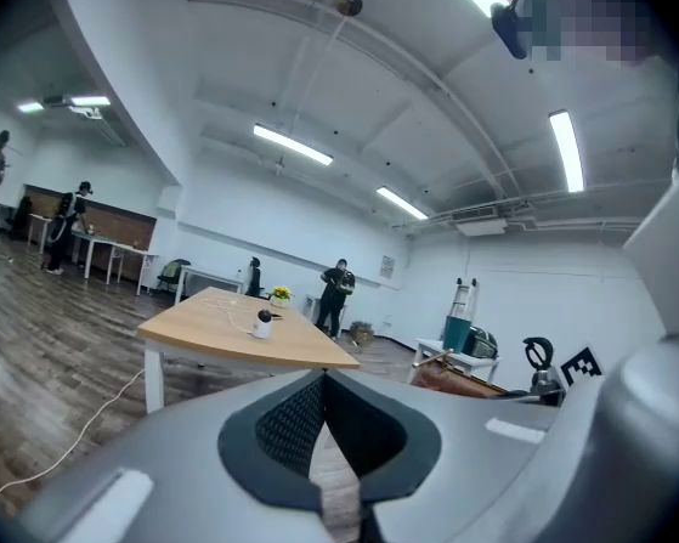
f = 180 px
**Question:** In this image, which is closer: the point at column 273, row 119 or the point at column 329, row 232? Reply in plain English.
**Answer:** Pretty sure it's the point at column 273, row 119.

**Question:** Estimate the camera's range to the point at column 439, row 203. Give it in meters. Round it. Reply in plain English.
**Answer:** 3.8m from the camera.

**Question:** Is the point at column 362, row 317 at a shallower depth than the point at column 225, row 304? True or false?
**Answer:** false

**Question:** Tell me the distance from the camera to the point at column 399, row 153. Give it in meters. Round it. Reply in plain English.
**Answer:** About 2.8m from the camera.

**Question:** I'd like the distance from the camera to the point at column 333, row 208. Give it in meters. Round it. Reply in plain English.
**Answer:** Roughly 4.2m.

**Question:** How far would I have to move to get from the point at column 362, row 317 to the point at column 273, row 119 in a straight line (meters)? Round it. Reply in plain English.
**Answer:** 4.5m

